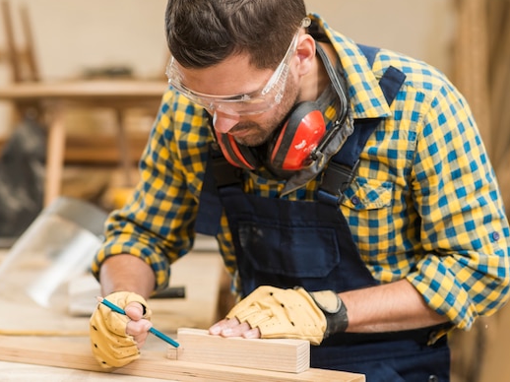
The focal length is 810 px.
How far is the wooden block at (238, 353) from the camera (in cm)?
179.8
